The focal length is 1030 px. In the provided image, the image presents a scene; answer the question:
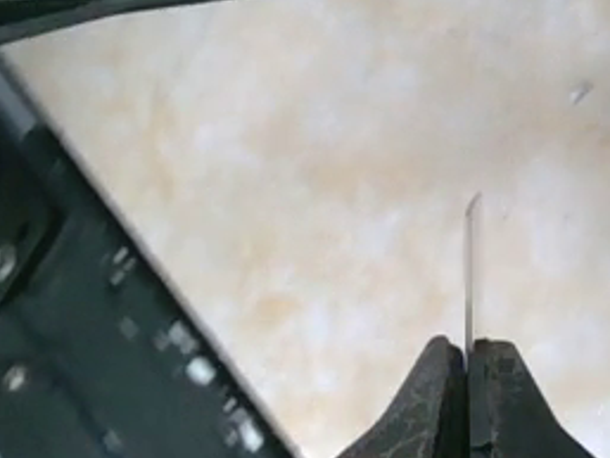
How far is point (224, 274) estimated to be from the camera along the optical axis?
1.328 ft

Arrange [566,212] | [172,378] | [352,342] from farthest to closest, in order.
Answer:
[172,378] > [352,342] > [566,212]

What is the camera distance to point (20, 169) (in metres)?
0.474

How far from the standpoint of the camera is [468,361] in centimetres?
13.3

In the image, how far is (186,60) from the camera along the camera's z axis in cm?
42.4

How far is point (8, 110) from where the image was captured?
1.598 feet

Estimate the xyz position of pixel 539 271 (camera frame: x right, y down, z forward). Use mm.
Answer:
(74, 14, 319)

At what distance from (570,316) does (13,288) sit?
261mm

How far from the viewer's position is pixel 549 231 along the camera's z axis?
12.48 inches

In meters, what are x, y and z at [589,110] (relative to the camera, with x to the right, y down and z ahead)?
(0.088, -0.037, 0.309)

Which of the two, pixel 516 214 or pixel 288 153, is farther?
pixel 288 153

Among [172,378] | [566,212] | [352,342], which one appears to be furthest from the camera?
[172,378]

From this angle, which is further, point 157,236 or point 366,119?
point 157,236

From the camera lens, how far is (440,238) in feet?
1.126

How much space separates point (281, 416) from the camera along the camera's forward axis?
1.259 feet

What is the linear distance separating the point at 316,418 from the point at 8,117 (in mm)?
210

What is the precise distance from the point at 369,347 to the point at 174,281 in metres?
0.097

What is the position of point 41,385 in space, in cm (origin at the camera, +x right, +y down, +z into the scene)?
(-10.8, 6.6, 46.0)

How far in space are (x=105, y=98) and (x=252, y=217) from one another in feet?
0.320

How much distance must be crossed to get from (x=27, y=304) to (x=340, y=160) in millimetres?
174

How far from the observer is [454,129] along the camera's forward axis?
341 millimetres

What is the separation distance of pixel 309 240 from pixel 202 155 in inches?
2.50

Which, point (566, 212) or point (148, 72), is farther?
point (148, 72)
